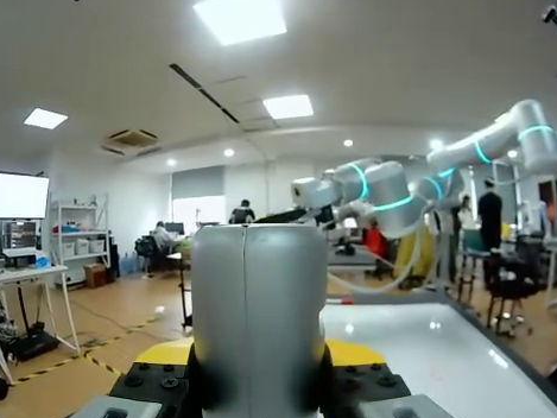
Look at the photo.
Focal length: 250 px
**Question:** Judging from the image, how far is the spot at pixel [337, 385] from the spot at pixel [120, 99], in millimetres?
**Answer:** Best guess: 3396mm.

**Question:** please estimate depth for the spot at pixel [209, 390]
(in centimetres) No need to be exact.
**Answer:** About 7cm.

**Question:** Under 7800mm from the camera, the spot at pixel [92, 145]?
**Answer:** Yes.

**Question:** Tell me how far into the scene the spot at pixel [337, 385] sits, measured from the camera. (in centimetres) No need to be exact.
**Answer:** Somewhere near 6cm.

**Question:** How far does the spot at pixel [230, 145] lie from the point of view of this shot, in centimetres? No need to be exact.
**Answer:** About 450cm.

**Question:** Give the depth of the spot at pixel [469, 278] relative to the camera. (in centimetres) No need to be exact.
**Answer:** 221cm from the camera.

